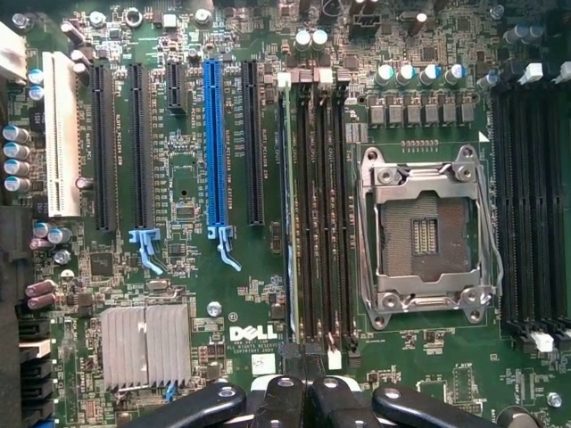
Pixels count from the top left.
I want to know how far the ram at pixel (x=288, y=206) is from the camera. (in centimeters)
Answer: 19.3 cm
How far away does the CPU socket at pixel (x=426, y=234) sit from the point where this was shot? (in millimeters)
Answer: 201 mm
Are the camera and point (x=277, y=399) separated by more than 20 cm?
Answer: No
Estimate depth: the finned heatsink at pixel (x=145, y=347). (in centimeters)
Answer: 18.9 cm
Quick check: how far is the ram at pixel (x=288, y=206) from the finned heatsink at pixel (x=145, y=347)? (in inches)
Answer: 4.3 in
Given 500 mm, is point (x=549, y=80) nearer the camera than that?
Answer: Yes
